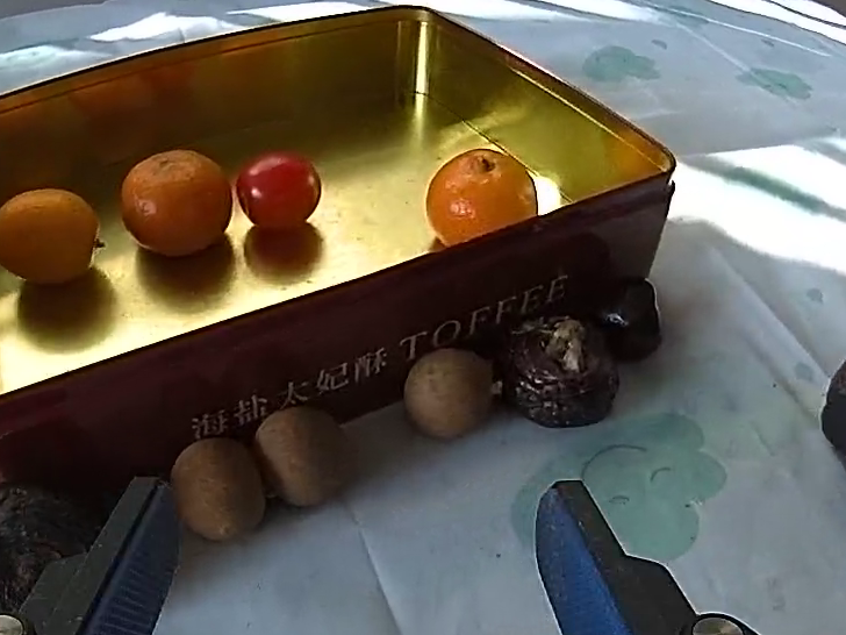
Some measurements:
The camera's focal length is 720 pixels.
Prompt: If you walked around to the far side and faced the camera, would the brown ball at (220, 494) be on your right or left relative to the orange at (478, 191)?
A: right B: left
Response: A

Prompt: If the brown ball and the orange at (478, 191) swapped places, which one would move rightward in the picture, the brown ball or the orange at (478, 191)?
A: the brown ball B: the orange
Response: A

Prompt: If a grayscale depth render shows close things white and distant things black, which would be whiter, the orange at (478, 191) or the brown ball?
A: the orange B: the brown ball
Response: B

